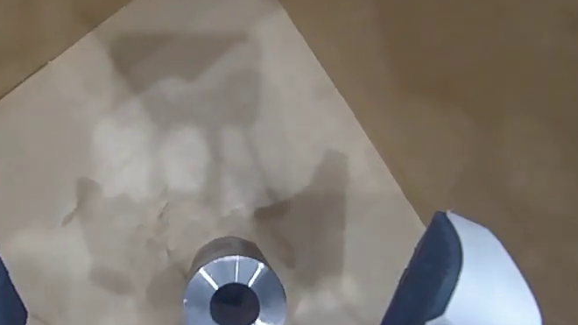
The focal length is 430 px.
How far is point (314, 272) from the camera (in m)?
0.20
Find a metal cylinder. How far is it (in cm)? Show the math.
Position in the image: (234, 304)
Endpoints: (183, 296), (285, 296)
Apparent size = 285 − 183 = 102 px
Real size ≈ 3.7 cm
Depth = focal length × real size / apparent size = 430 × 3.7 / 102 = 15.6 cm
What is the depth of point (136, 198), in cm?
20.1
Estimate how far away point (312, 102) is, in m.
0.20
